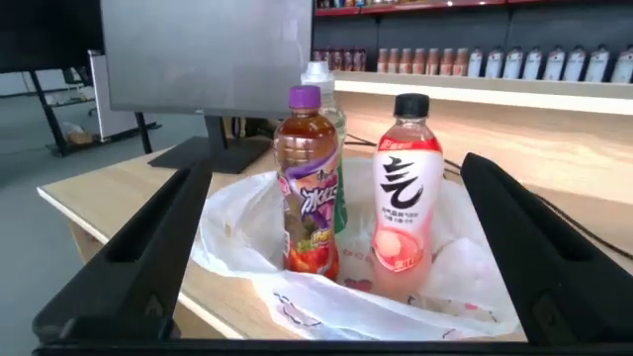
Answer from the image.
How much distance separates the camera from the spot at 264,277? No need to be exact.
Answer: 31 centimeters.
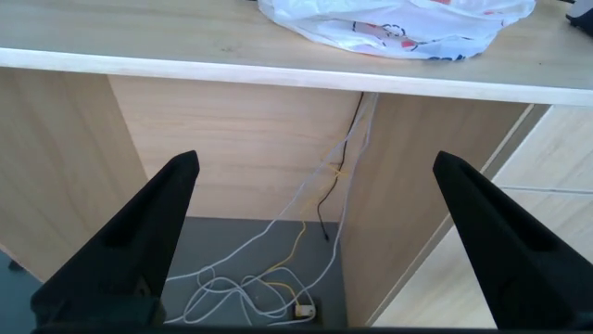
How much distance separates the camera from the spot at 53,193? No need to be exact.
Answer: 65 centimeters.
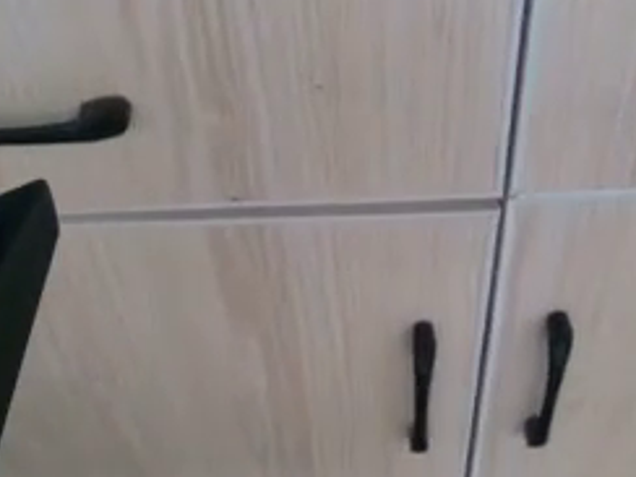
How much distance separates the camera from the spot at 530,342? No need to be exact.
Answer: 51 centimeters.
